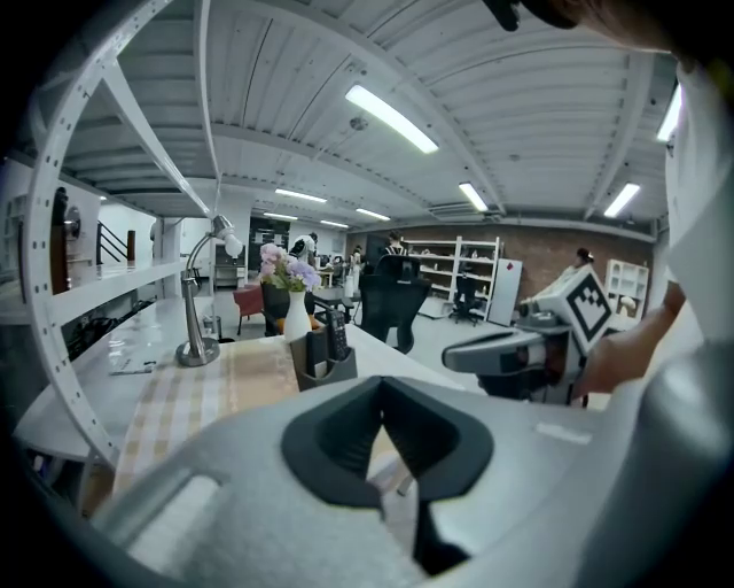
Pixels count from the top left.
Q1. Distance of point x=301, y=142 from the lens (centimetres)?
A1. I'd estimate 212.4 cm.

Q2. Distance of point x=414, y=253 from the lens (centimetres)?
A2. I'd estimate 527.0 cm.

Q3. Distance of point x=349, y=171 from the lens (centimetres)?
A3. I'd estimate 277.5 cm.

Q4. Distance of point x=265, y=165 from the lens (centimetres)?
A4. I'd estimate 272.9 cm.

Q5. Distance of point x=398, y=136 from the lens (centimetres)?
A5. I'd estimate 193.2 cm.

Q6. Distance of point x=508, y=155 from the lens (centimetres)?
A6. I'd estimate 173.6 cm.

